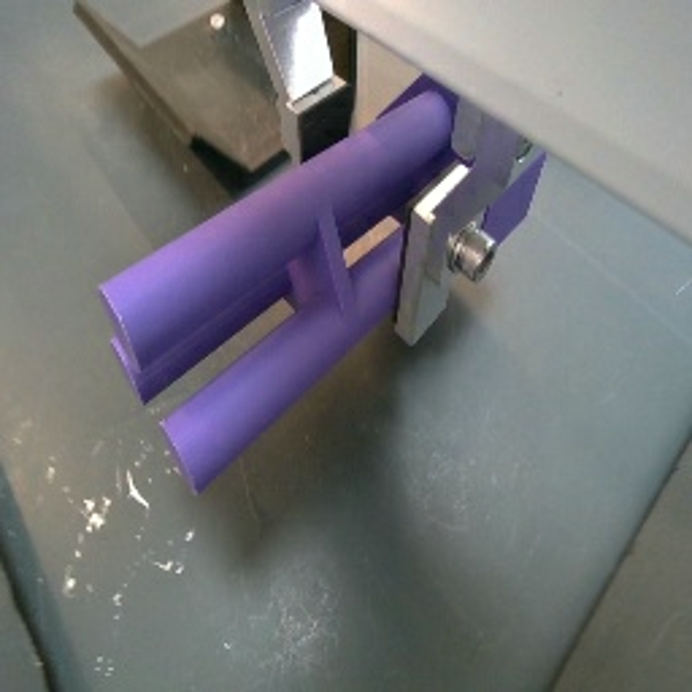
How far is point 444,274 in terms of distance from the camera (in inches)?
4.98

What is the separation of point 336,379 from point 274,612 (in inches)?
2.78

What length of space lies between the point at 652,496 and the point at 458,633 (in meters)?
0.087

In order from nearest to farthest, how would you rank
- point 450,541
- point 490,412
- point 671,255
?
point 450,541 → point 490,412 → point 671,255

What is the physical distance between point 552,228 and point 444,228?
5.15 inches

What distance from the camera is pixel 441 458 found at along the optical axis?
0.164 meters

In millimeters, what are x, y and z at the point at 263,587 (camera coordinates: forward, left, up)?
(144, 25, -62)

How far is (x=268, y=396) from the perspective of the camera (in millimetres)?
113

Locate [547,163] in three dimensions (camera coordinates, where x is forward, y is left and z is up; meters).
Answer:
(0.238, -0.119, 0.079)

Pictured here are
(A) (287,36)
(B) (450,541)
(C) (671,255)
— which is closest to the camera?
(A) (287,36)

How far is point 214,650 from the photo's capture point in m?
0.136

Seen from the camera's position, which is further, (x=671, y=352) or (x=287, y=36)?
(x=671, y=352)

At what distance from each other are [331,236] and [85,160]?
0.616ft

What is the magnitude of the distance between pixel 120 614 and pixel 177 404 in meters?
0.060

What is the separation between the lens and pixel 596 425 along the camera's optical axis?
6.73 inches

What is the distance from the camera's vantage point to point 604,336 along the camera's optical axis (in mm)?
189

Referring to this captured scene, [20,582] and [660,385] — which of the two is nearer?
[20,582]

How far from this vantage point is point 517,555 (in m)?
0.150

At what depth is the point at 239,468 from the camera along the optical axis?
161 millimetres

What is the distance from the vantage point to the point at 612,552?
0.494ft

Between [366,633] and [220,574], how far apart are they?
2.05 inches

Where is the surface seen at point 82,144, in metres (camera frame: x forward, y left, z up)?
(0.239, 0.145, 0.087)
